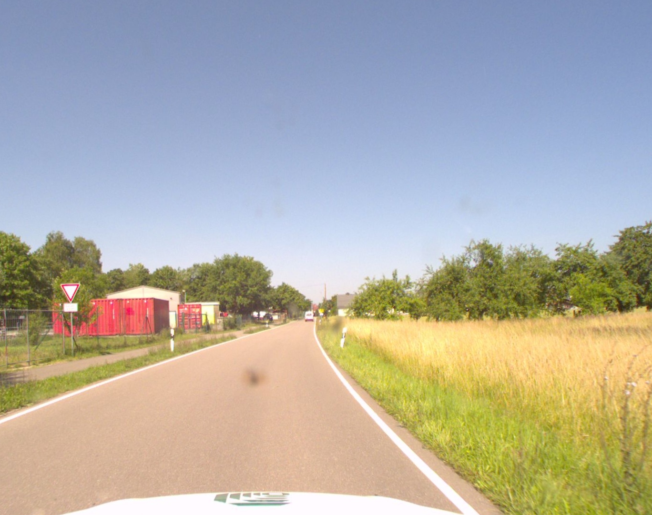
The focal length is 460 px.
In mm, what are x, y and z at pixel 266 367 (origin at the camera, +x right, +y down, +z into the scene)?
(-1802, 3232, 13379)

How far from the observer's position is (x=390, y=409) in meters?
7.20

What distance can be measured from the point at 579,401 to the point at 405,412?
253 centimetres

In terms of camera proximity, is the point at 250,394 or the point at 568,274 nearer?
the point at 250,394

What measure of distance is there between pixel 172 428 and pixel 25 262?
230ft

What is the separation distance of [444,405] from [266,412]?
8.72 feet

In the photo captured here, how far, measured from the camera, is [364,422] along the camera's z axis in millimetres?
6473

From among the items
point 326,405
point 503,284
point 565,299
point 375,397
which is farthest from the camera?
point 565,299

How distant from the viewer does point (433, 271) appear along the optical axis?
148 feet

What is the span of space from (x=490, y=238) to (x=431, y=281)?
6.11 meters

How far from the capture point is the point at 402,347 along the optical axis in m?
14.1

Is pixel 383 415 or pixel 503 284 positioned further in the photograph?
pixel 503 284

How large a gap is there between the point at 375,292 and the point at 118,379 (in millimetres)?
34357

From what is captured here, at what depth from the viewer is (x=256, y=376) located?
11.4 meters

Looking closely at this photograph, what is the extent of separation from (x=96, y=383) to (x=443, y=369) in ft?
26.7

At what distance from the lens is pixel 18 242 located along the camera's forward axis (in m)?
64.2

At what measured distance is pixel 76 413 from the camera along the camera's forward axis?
6.59 metres

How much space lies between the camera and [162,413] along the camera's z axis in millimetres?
6732

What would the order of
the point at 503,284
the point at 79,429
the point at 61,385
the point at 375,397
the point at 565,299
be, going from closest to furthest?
the point at 79,429 → the point at 375,397 → the point at 61,385 → the point at 503,284 → the point at 565,299

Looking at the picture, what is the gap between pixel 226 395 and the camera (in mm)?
8477

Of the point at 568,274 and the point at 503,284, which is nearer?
the point at 503,284

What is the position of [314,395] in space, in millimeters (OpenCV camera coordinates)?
(-249, 2560, 8535)

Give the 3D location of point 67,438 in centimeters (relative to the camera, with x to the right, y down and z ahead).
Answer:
(-332, 227, 526)
